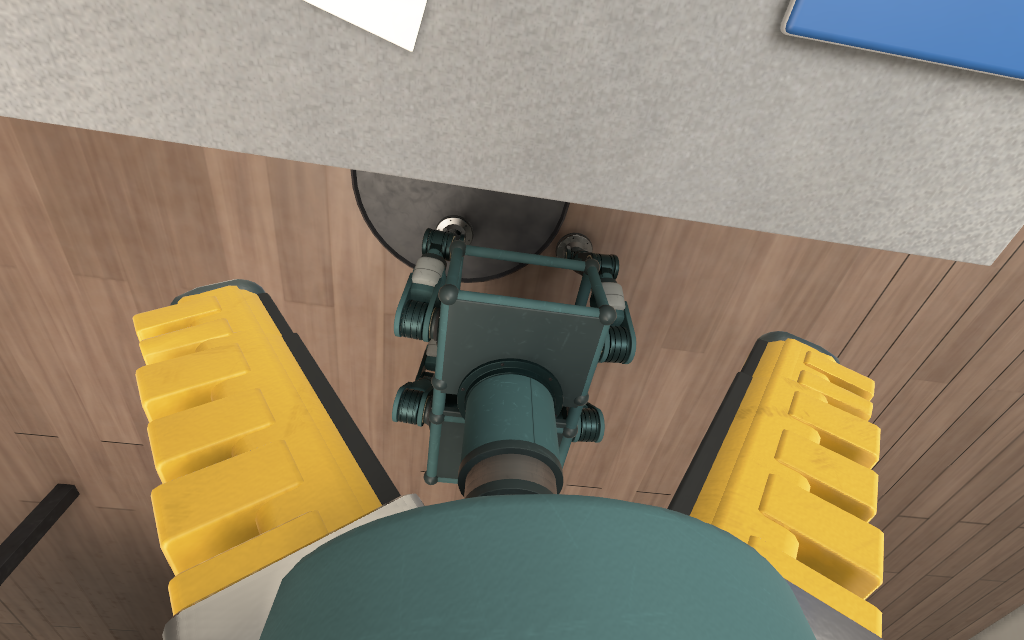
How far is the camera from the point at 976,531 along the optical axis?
2.008 meters

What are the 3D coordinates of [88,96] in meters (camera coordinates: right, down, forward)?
(-0.331, -0.175, 0.367)

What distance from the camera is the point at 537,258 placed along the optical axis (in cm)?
91.3

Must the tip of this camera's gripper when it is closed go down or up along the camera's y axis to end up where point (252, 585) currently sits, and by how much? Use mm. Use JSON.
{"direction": "down", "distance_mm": 19}

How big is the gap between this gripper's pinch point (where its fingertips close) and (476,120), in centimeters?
31.4

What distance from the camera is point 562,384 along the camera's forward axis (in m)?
0.861

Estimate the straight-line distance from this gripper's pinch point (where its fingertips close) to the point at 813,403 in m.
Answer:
0.064

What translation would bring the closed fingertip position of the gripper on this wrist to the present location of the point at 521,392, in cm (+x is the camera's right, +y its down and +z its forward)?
(1.5, 11.1, 66.5)

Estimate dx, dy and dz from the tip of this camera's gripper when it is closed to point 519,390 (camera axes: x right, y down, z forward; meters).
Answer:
(0.012, 0.108, 0.668)

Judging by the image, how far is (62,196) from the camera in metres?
1.164

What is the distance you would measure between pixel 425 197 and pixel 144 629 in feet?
9.405

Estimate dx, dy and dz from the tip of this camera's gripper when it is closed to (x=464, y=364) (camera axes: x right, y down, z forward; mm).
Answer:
(-85, 69, 715)

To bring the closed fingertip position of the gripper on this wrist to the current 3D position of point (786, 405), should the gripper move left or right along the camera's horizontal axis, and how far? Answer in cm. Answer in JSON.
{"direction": "right", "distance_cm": 5.1}

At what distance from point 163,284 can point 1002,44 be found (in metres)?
1.641

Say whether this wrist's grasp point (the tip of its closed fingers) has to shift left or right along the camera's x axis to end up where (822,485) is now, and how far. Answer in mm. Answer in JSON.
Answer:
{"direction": "right", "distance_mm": 48}

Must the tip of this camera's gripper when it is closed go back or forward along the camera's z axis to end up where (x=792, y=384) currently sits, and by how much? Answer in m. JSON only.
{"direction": "back", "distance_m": 0.024}

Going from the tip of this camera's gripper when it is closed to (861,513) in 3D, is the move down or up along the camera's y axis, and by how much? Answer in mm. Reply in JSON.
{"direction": "down", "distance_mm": 20}

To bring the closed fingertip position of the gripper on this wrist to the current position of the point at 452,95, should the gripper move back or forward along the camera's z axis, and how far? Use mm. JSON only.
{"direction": "forward", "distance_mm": 251}

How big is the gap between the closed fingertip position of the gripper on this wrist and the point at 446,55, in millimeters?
319

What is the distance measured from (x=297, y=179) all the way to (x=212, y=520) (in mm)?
1248
